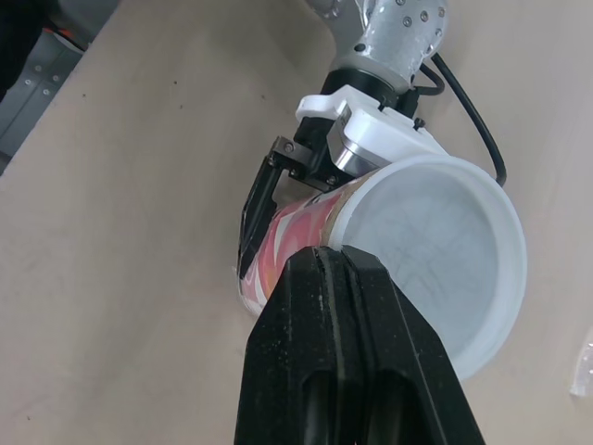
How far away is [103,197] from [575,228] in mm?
403

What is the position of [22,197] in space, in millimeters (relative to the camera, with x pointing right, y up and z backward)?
(-154, 13, -199)

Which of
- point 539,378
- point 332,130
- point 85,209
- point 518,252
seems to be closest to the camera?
point 518,252

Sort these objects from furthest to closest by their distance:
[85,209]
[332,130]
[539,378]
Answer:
[539,378] → [85,209] → [332,130]

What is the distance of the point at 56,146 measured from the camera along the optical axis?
20.5 centimetres

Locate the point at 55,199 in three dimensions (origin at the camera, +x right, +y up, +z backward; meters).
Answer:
(-0.139, 0.013, -0.204)

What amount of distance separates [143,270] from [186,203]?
0.156 ft

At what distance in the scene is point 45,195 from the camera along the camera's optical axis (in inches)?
7.97

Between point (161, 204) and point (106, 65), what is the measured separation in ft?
0.294

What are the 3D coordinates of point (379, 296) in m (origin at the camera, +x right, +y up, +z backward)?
(0.015, -0.014, -0.068)

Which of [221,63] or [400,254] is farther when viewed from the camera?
[221,63]

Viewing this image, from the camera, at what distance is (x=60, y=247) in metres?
0.203

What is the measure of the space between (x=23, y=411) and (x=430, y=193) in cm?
23.3

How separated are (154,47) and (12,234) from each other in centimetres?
13.7

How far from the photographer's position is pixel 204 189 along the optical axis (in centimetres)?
22.9

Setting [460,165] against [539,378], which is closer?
[460,165]

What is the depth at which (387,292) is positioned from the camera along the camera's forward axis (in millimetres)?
70

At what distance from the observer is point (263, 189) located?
7.64 inches

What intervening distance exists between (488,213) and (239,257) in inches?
5.03

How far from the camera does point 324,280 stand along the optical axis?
73 mm

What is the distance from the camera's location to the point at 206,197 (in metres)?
0.229

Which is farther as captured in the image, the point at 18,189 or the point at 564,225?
the point at 564,225

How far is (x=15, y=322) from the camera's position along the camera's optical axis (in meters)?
0.194
